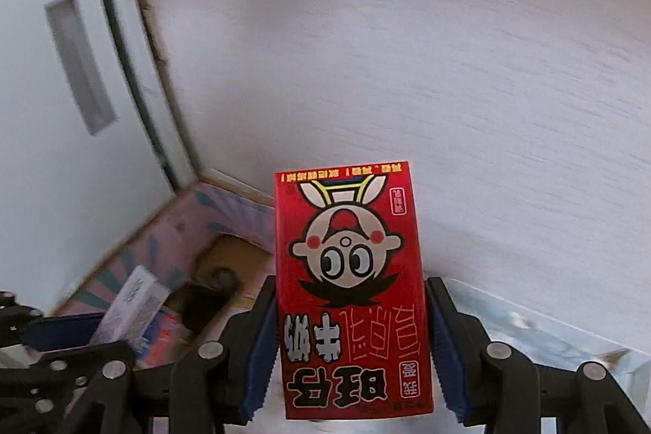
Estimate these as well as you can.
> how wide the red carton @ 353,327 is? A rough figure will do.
about 44 mm
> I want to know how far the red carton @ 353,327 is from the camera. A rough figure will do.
about 93 mm
